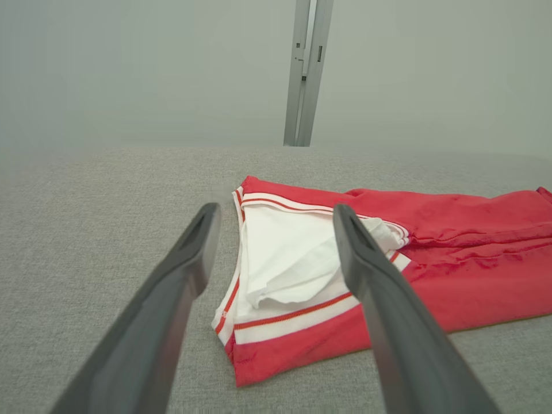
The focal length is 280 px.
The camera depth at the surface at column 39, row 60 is 24.1 inches.
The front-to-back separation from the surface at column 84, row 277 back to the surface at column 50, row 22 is 13.6 inches.
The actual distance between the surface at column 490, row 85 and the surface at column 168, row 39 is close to 34.0 inches.
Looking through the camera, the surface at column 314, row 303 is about 8.1 inches away.
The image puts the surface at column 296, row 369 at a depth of 7.5 inches.
